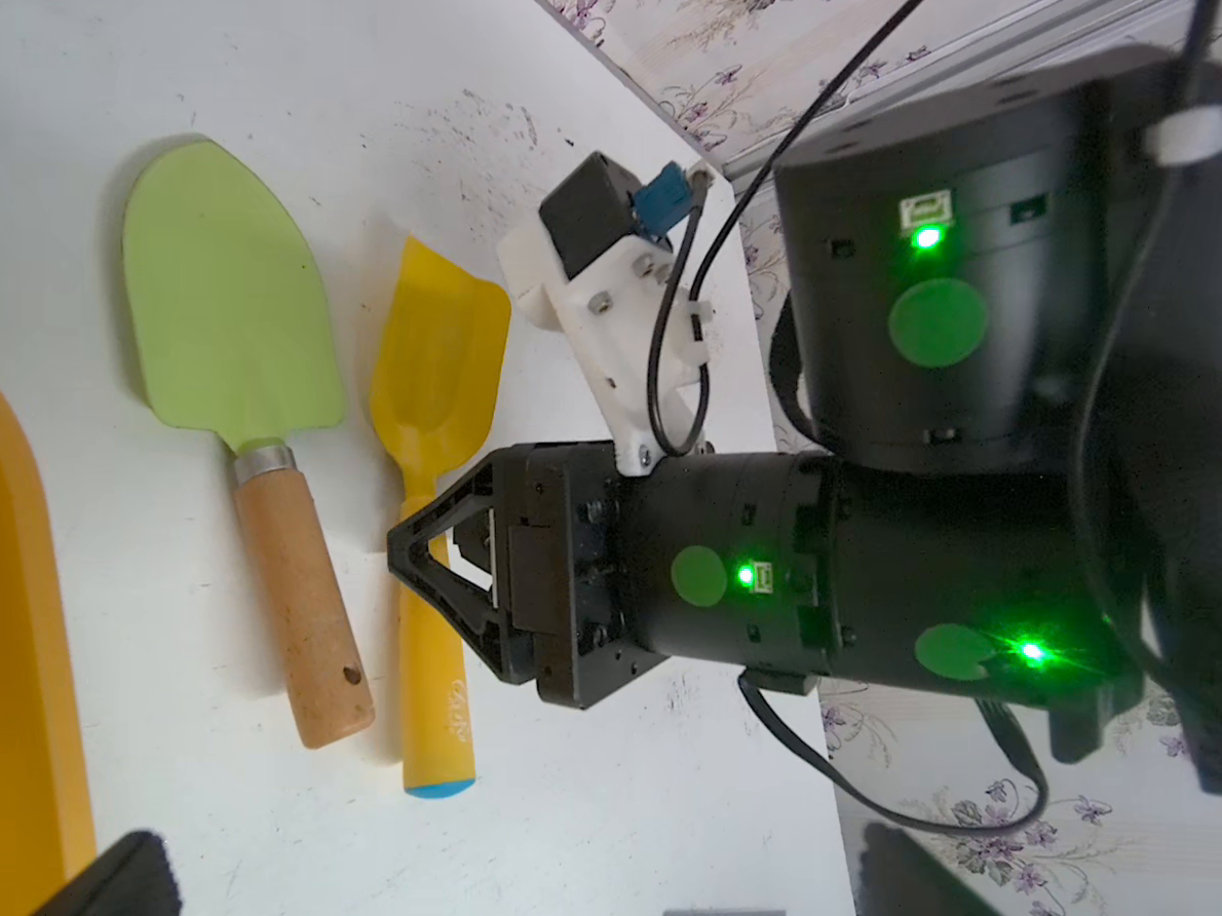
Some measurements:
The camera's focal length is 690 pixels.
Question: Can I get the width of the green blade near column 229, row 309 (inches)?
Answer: 2.7in

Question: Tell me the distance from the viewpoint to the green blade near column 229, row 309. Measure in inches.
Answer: 9.2in

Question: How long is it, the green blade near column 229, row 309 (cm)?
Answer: 9.9cm

